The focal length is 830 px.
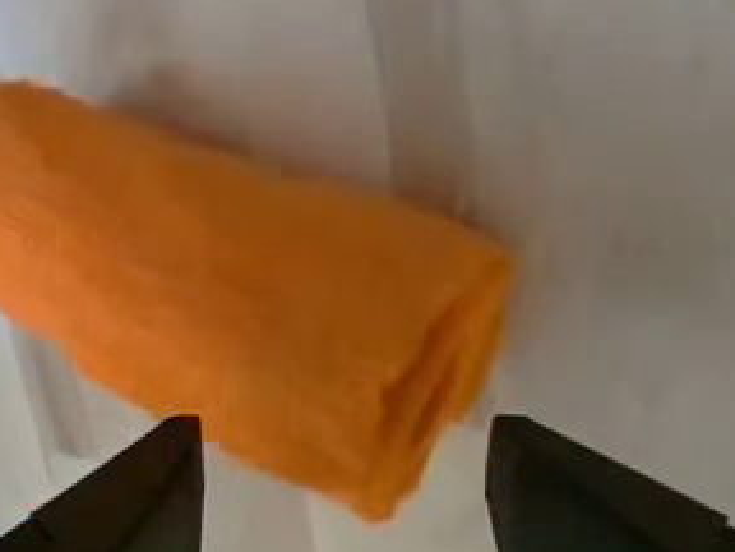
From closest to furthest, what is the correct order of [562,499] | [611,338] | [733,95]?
[562,499]
[733,95]
[611,338]

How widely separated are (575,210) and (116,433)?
0.136 meters

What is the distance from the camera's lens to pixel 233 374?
0.132m

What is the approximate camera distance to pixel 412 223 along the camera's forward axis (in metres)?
0.142

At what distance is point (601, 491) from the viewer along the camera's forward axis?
3.23 inches

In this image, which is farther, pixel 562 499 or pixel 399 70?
pixel 399 70

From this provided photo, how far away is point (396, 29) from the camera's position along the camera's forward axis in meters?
0.151

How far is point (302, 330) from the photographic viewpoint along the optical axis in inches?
5.14

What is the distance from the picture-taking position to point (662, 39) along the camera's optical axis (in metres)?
0.132

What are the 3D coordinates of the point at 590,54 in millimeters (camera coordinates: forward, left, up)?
(137, -34, 34)

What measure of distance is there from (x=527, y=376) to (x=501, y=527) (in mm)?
62

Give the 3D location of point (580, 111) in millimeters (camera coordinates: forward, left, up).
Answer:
(141, -34, 26)

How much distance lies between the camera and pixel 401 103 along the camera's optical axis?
154mm

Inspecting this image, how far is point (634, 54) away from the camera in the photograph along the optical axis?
0.134 m

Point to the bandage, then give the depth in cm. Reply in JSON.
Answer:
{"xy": [218, 336], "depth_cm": 13.3}

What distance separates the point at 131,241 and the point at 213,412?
0.033m

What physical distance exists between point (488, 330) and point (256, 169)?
50 millimetres

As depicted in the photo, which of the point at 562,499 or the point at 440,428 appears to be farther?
the point at 440,428
